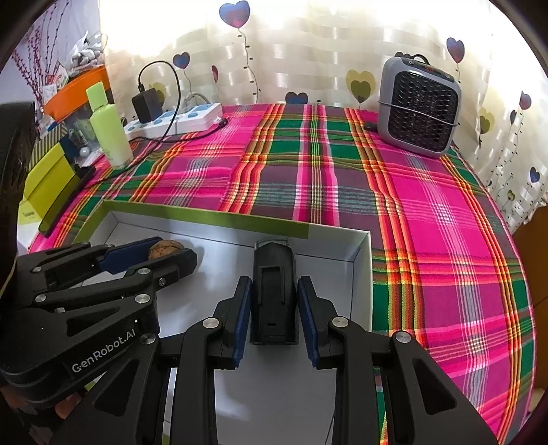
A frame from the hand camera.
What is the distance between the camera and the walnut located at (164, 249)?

Around 13.5 cm.

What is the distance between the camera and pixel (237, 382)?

Around 9.8 cm.

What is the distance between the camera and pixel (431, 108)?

Around 17.4 cm.

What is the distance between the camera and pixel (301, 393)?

Around 9.2 cm.

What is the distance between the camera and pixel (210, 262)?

Around 15.1 cm.

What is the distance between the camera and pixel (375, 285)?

Around 13.0 cm.

